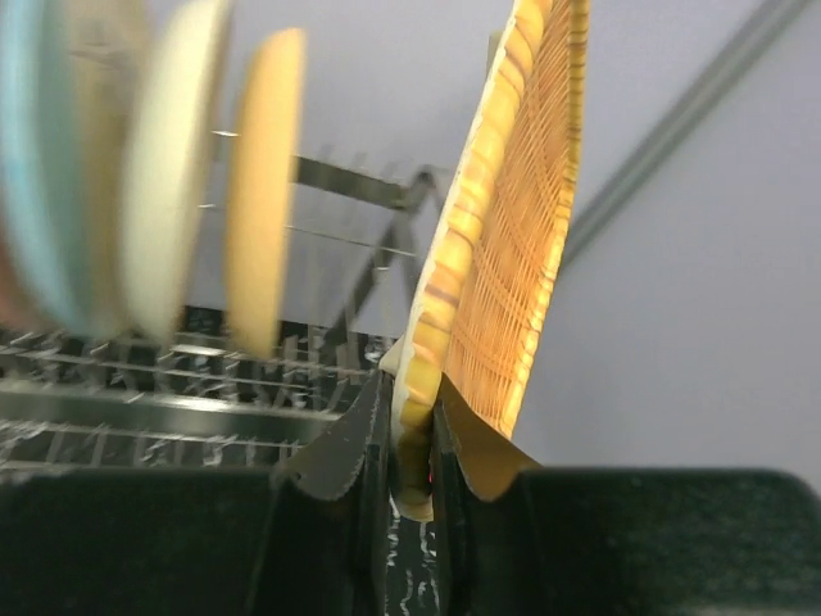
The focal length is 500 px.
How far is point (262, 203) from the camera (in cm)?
22.5
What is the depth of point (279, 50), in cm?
24.2
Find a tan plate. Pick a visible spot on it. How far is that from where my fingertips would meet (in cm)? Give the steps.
Where the fingertips would meet: at (409, 379), depth ≈ 14.9 cm
Tan plate: at (263, 163), depth ≈ 22.4 cm
Ahead = object depth - fingertip depth = 22.4 - 14.9 = 7.5 cm
Right of the fingertips ≈ -6.6 cm
Down from the fingertips ≈ -8.6 cm
Distance = √(ahead² + right² + down²) = √(7.5² + (-6.6)² + (-8.6)²) = 13.2 cm
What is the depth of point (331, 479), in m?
0.072
